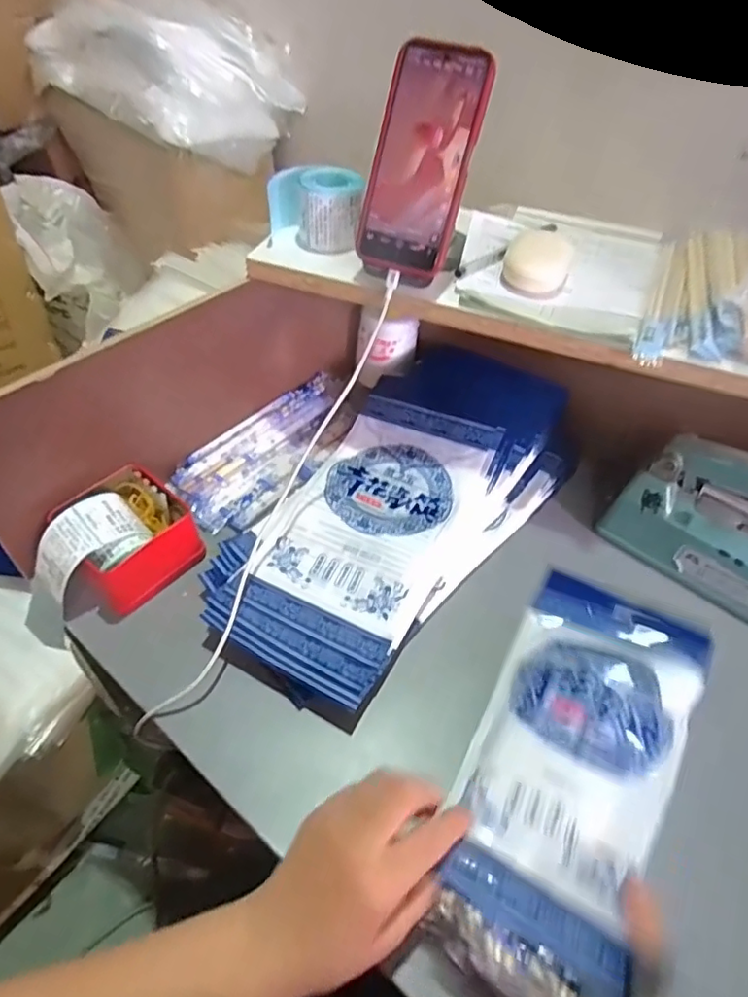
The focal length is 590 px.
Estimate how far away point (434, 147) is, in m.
0.475
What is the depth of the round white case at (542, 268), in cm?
52.6
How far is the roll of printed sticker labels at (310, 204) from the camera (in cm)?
55.8
